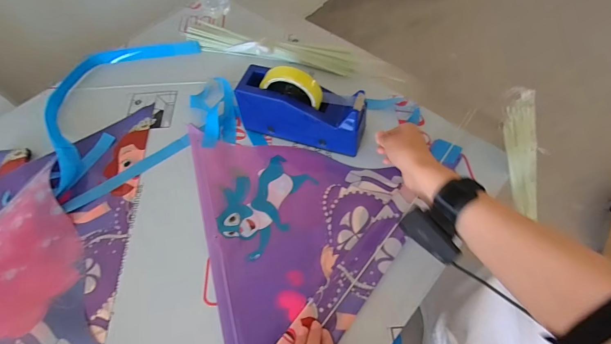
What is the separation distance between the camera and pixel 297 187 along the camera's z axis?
19.72 inches

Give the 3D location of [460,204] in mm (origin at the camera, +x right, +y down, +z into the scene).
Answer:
(167, 35, 336)

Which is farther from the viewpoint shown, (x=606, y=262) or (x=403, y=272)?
(x=403, y=272)

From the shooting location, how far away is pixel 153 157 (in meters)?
0.55

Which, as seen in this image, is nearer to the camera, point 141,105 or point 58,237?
point 58,237

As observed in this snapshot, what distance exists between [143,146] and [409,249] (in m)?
0.48

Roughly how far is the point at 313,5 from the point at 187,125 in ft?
4.27

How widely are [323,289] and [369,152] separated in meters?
0.23

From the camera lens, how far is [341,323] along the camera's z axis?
395 millimetres

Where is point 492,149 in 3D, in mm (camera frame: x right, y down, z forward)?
(288, -35, 482)

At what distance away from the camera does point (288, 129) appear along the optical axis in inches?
20.24

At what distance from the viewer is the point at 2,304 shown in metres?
0.42

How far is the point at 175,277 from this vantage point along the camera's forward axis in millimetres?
470

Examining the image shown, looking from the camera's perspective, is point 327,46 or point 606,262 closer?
point 606,262

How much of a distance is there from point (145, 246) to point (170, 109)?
0.27 metres

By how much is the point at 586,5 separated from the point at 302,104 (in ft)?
6.64

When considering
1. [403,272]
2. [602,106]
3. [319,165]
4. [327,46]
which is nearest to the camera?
[403,272]

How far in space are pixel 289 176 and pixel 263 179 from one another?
42mm

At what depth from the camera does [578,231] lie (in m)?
0.90

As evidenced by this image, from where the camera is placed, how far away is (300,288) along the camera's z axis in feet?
1.38

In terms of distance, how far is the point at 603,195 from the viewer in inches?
35.66

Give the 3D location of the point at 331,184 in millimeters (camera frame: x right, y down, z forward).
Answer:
(41, 20, 499)

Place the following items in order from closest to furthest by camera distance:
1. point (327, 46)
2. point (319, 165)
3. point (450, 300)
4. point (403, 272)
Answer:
point (403, 272) → point (319, 165) → point (450, 300) → point (327, 46)
